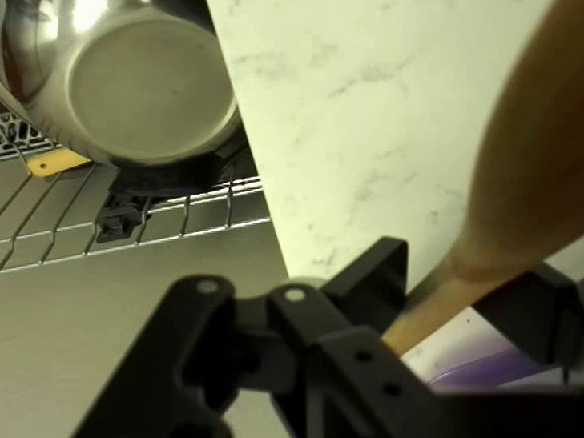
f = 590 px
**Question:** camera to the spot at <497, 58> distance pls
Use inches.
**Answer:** 8.9

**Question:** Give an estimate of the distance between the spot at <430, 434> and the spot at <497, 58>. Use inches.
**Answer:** 7.3

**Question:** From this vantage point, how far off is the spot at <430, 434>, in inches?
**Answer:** 3.0

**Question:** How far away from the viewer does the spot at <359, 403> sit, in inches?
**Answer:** 3.4

